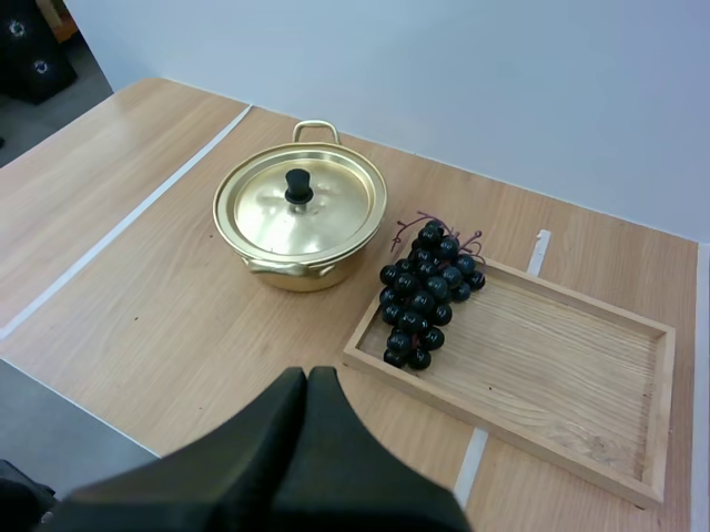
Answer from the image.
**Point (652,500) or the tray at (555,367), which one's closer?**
Point (652,500) is in front.

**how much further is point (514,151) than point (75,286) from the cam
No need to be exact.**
Roughly 3 inches farther from the camera.

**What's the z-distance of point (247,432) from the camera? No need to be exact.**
The depth is 3 inches.

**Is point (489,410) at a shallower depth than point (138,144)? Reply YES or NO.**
YES

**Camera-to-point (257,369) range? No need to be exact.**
Close to 15 inches.

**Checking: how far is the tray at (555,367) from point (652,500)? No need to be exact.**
Around 5 inches, point to point.

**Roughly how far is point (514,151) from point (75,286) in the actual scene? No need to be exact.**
Straight line: 20 inches.

